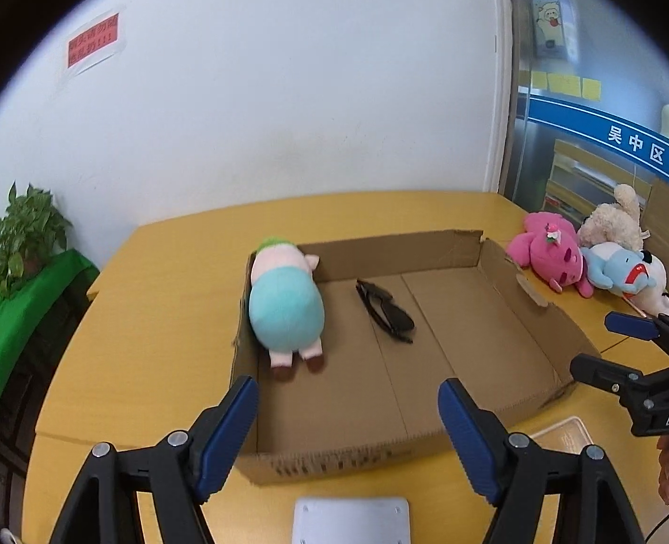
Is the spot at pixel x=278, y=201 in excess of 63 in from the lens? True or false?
False
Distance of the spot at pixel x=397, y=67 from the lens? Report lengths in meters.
It's 0.734 m away.
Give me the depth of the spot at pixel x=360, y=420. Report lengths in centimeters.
Approximately 29.8 cm.
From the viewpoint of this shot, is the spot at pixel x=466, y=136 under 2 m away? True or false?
True
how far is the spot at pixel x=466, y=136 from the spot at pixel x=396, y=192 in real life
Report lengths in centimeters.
That's roughly 34.8 cm.
